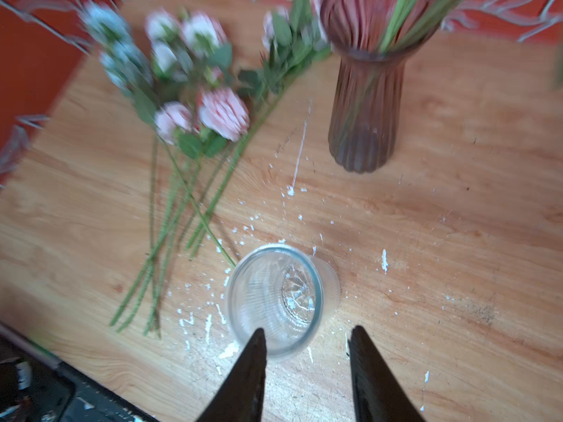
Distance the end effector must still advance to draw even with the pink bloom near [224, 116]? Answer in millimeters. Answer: ~322mm
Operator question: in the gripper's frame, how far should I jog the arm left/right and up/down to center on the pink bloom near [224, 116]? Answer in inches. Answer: 5.0in to the left, 1.4in up
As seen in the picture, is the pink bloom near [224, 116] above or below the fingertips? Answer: above
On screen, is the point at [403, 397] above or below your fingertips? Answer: below
